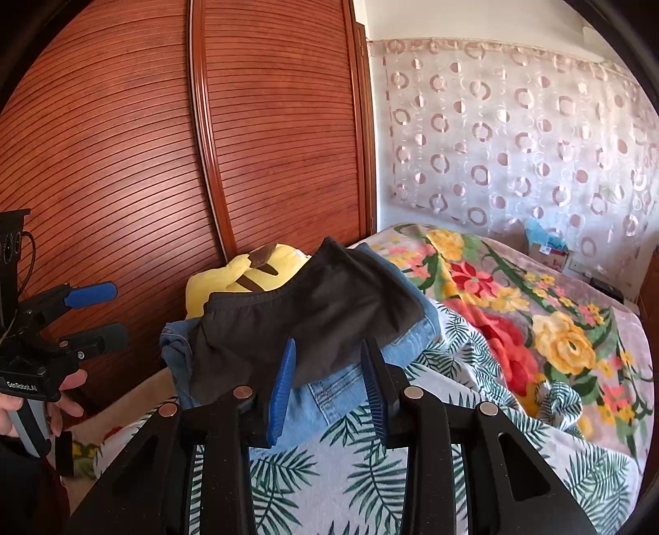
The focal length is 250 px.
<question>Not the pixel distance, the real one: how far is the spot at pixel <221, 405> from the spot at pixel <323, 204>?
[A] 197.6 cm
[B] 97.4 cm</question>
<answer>[B]</answer>
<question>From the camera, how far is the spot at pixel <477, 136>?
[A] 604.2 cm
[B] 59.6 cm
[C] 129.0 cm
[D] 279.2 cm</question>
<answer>[C]</answer>
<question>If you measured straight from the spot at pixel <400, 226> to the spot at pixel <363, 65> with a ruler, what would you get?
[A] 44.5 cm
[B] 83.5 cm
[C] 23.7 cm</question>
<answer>[B]</answer>
